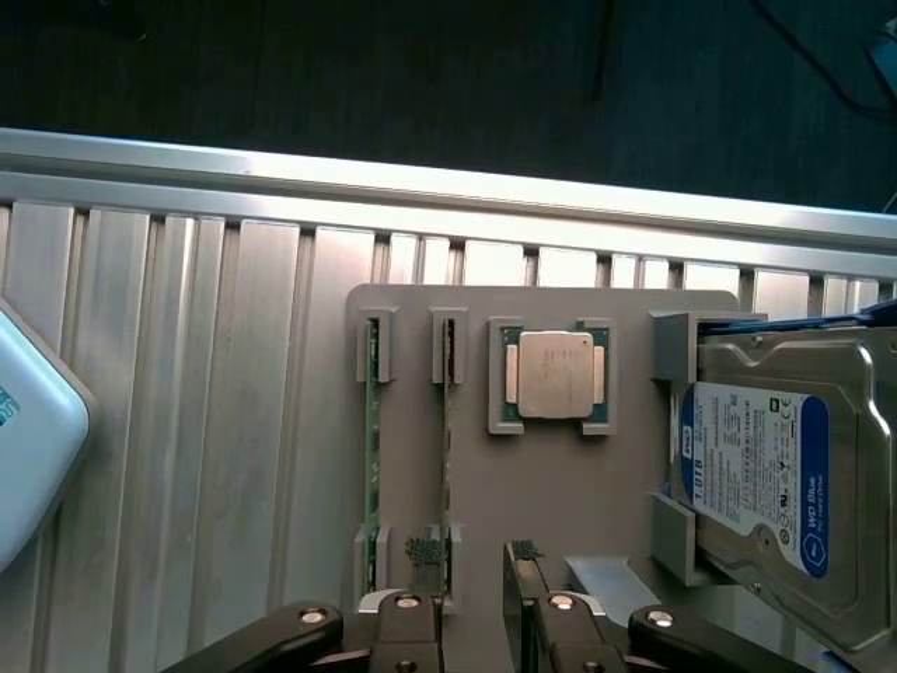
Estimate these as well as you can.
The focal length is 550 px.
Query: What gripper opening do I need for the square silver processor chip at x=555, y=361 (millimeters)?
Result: Roughly 39 millimeters.
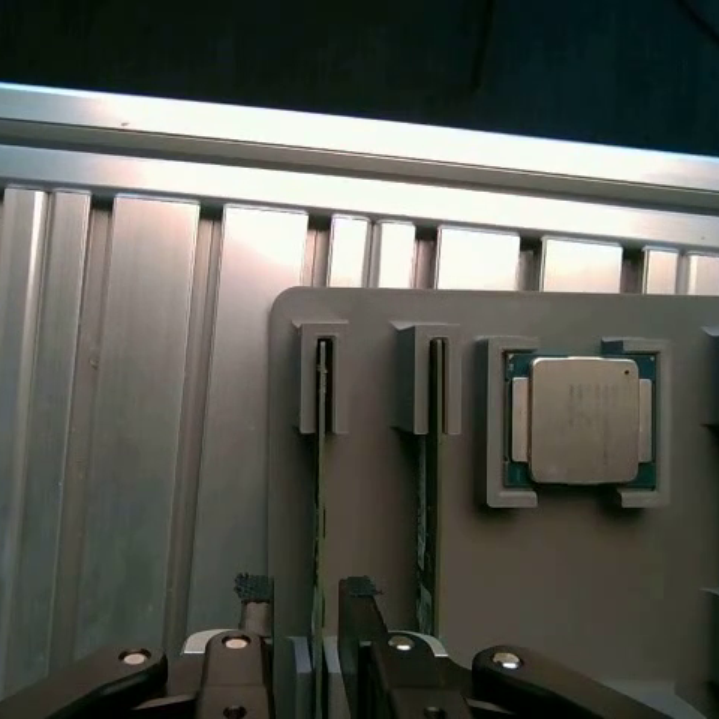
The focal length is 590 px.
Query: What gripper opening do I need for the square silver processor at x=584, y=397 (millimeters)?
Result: Roughly 38 millimeters.
